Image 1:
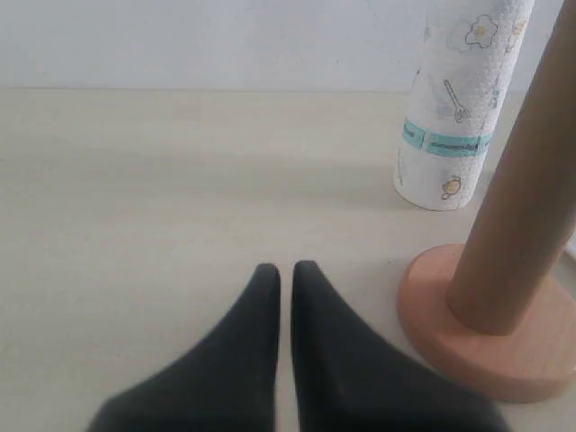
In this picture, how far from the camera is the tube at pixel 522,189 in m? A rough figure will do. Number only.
0.25

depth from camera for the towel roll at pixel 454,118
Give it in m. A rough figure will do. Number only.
0.39

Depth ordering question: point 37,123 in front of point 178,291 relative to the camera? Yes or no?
no

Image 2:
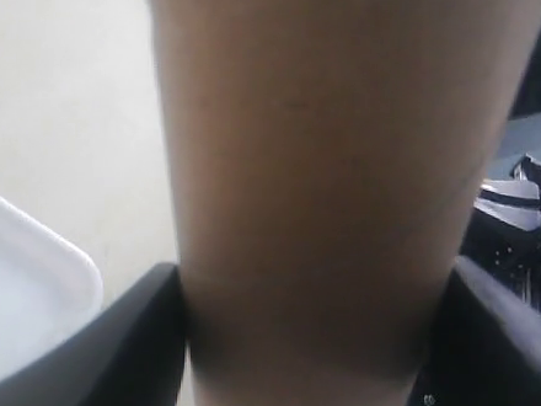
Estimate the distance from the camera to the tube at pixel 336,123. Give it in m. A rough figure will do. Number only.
0.08

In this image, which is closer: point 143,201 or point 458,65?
point 458,65

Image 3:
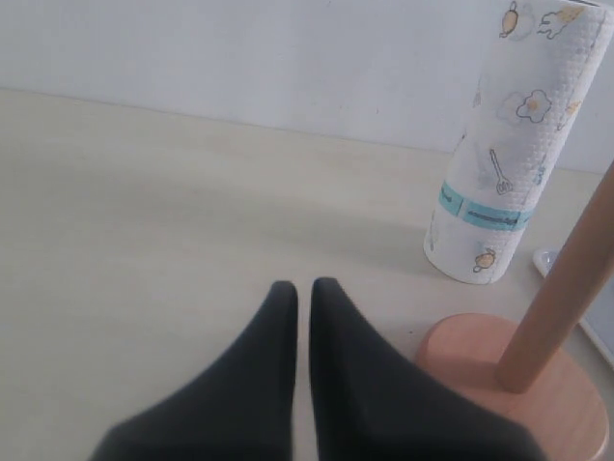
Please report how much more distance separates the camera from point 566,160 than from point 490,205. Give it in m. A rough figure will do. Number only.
0.29

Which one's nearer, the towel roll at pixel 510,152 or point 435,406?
point 435,406

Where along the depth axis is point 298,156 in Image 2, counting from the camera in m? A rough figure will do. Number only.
0.08

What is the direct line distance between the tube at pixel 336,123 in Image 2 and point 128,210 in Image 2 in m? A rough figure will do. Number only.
0.36

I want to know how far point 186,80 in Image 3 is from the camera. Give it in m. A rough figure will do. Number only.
0.63

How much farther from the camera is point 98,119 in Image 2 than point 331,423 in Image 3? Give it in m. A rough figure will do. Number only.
0.36

